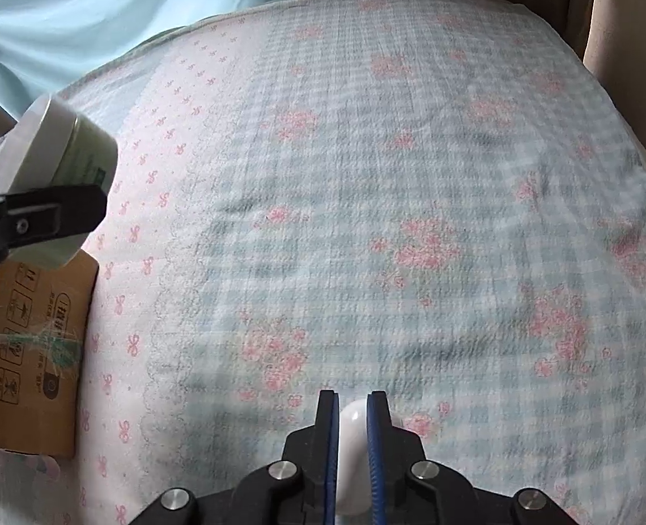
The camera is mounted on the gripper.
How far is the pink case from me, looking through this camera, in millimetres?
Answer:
No pink case in view.
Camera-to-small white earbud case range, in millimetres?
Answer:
Around 141 millimeters.
